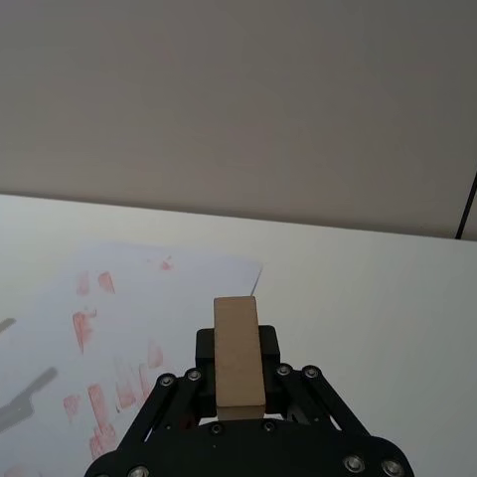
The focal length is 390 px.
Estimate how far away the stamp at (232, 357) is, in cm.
14.4
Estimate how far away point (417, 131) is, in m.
0.353
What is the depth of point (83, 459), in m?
0.266
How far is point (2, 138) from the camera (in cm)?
48.2
